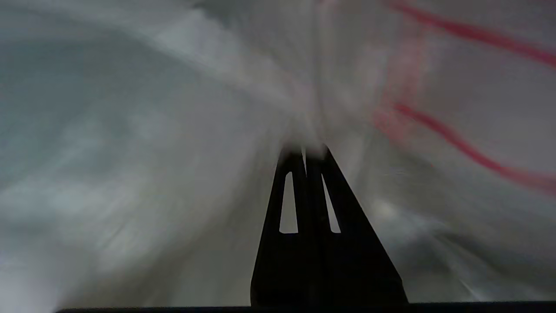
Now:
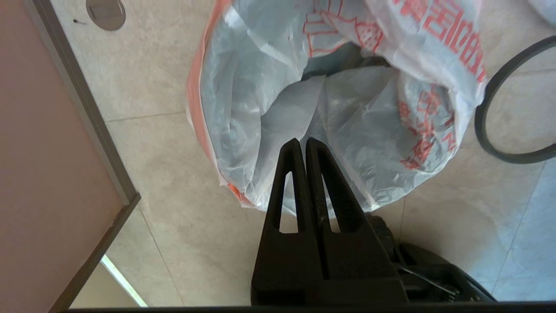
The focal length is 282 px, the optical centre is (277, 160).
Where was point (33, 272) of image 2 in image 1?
out of view
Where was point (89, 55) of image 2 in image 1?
out of view
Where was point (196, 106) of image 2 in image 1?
out of view
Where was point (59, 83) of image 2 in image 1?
out of view
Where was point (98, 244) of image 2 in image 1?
out of view
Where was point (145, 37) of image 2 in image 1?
out of view
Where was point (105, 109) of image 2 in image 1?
out of view
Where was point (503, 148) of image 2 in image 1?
out of view
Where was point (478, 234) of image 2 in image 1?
out of view
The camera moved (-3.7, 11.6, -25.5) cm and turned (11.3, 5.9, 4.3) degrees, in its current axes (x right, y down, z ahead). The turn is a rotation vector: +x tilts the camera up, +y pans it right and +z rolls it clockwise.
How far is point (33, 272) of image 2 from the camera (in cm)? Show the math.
In image 1: out of view, so can't triangulate
Depth ~ 37.5 cm
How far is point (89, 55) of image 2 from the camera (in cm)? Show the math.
In image 1: out of view, so can't triangulate
Depth ~ 48.9 cm
